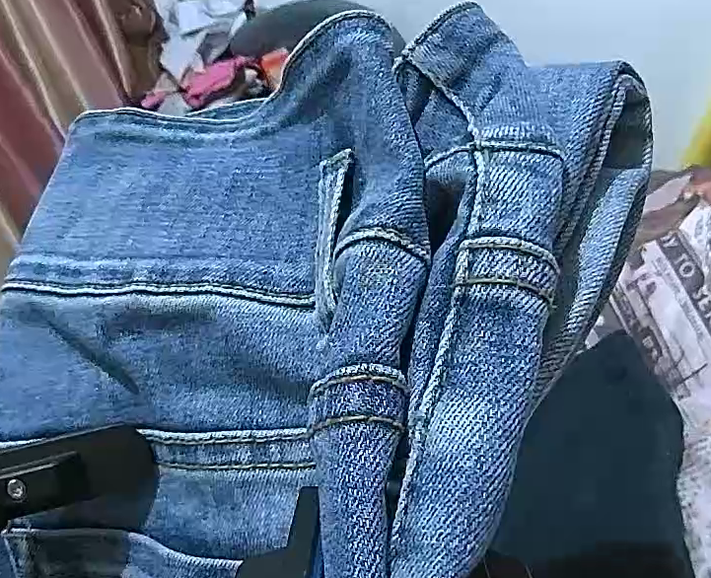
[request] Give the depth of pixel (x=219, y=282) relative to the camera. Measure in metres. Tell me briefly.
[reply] It's 0.155 metres away.
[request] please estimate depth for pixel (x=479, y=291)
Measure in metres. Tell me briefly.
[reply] It's 0.101 metres away.
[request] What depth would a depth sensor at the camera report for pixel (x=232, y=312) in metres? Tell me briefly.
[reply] Around 0.152 metres.
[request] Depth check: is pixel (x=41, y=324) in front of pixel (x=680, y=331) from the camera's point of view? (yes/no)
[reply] Yes.
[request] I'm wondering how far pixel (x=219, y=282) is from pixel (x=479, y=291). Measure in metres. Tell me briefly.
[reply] 0.078 metres or so.
